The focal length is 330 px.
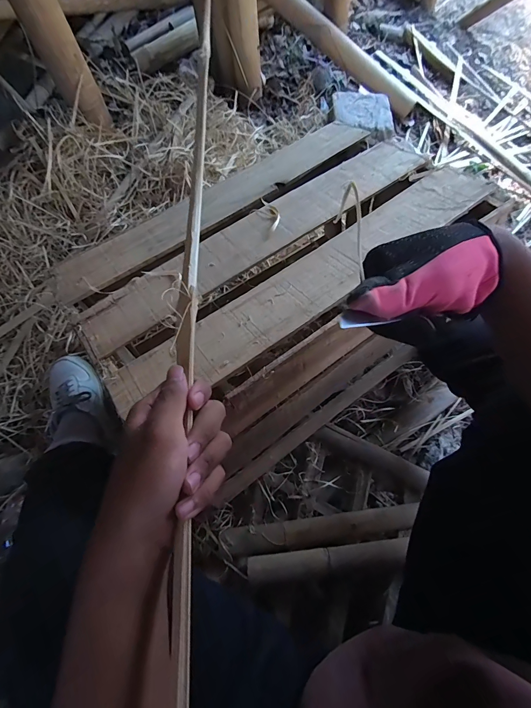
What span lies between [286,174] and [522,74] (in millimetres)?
1404

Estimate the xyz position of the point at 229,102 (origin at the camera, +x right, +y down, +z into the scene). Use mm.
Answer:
(-115, -797, 1058)

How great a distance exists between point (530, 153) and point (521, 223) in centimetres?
34.9

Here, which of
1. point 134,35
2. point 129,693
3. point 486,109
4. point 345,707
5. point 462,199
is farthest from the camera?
point 134,35

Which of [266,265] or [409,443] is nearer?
[409,443]

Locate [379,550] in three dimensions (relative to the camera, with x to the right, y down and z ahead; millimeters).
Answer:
(197, 340, 578)

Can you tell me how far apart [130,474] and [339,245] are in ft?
1.250

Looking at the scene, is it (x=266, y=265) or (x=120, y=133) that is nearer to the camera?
(x=266, y=265)

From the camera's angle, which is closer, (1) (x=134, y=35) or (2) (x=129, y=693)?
(2) (x=129, y=693)

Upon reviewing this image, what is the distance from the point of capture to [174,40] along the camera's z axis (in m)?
1.143

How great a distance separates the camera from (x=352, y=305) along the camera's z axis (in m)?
0.218

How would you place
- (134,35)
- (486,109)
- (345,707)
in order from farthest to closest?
(134,35) → (486,109) → (345,707)

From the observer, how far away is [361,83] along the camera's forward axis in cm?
118.9

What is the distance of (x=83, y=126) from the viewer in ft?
2.987

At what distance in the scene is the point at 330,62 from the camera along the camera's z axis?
1.219 meters

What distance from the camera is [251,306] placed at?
420 millimetres

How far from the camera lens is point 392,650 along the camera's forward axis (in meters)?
0.354

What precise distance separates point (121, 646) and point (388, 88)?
154.5cm

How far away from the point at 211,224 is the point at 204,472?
40.4 cm

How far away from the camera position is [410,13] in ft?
4.598

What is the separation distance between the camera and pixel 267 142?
1.070 m

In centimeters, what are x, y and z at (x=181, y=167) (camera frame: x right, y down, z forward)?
(-22.8, -50.3, 90.4)

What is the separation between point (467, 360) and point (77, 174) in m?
0.981
